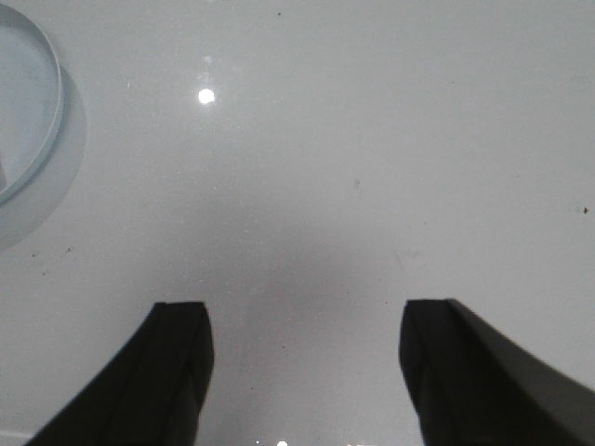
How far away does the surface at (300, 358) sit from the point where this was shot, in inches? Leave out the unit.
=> 11.3
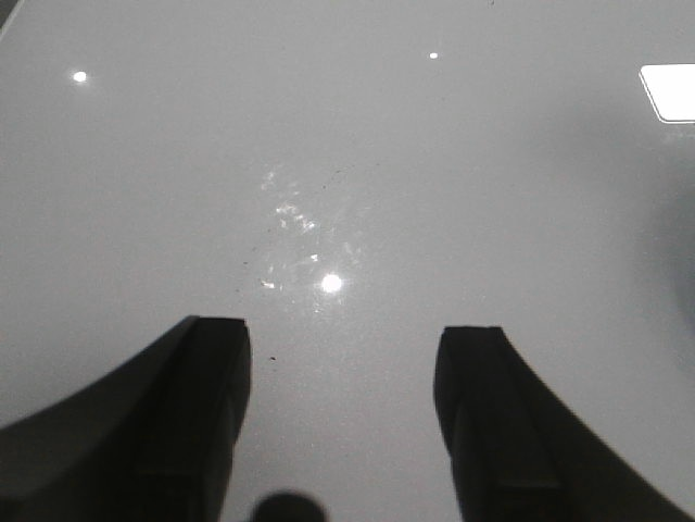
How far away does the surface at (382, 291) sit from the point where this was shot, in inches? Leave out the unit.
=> 13.2
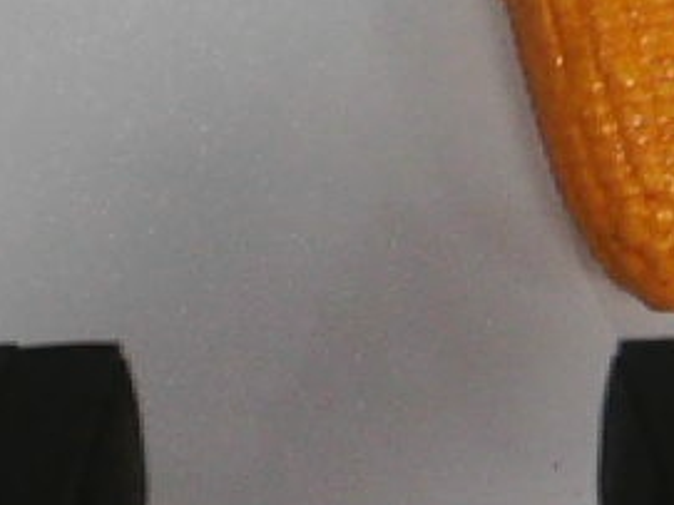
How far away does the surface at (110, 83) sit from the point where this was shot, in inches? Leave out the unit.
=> 12.7
